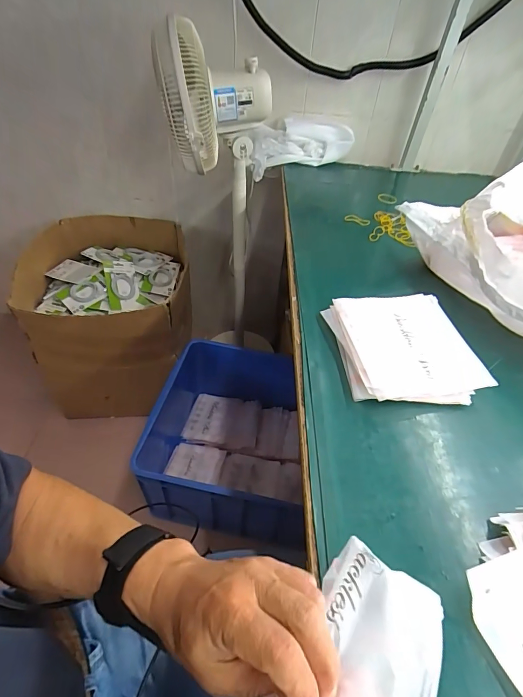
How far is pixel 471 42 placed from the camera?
0.91m

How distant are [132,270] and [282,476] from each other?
32.28 inches

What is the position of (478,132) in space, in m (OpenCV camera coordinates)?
(0.636, -0.632, 1.085)

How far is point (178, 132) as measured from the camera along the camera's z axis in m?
0.81

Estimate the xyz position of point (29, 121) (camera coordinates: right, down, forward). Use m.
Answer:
(-0.758, -0.740, 1.211)

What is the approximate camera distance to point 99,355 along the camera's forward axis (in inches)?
41.78

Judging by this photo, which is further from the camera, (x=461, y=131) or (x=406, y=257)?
(x=461, y=131)

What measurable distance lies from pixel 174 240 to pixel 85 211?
33.6 centimetres

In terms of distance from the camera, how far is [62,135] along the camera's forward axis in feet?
4.00

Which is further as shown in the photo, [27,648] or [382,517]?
[382,517]

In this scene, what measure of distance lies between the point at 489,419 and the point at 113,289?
109.1 cm

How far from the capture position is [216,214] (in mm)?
1386

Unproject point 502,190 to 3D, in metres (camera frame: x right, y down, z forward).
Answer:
(0.387, -0.253, 0.596)

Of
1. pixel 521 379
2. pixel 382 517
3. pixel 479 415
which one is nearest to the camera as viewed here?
pixel 382 517

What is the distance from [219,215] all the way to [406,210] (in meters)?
0.86

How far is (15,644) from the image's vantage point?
0.25 meters

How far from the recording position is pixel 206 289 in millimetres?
1774

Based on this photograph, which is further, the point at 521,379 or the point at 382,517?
the point at 521,379

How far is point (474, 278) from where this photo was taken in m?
0.60

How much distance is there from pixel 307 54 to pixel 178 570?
1.36m

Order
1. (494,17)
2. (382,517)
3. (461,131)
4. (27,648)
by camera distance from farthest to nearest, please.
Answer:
(461,131) > (494,17) > (382,517) > (27,648)

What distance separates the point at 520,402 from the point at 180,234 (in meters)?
1.12

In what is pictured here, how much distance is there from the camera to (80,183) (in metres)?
1.28
